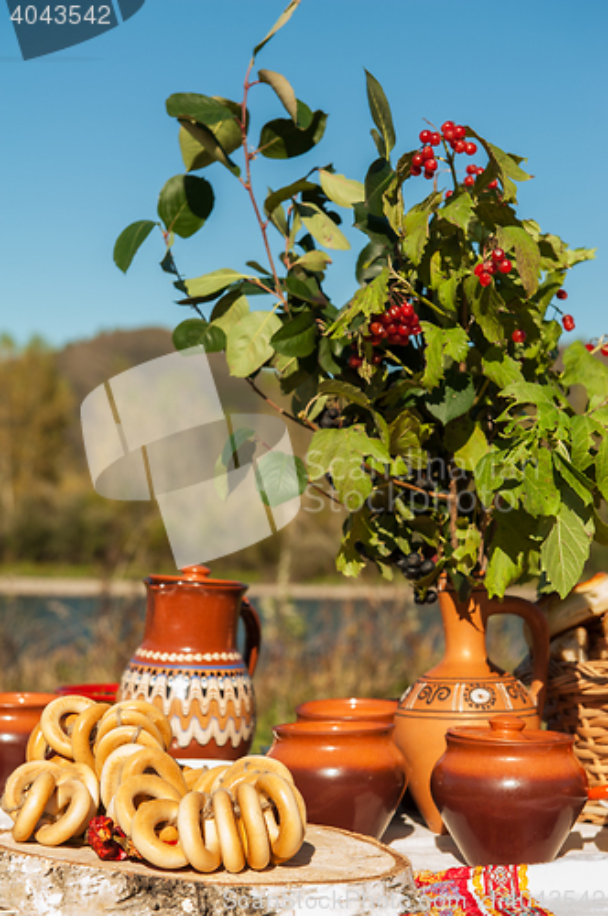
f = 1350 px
Quick check: how far is the pot lid at (510, 733) from the glazed pottery at (466, 687)?
A: 0.9 inches B: 1.6 inches C: 2.8 inches D: 4.8 inches
-> D
Is the orange pot at (343, 772) more distant from the camera than 100 inches?
A: No B: Yes
-> A
How far from the camera would you say the glazed pottery at (466, 687) is?
A: 86.5 inches B: 49.3 inches
-> B
